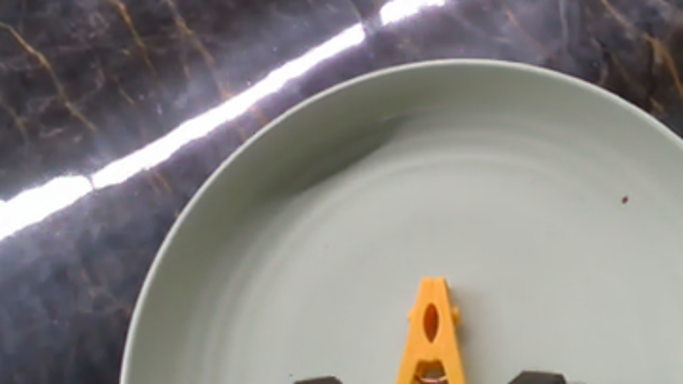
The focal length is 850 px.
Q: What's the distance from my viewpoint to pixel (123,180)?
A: 336mm
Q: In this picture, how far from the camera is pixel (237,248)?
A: 299mm
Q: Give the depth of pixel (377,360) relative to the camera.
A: 282mm
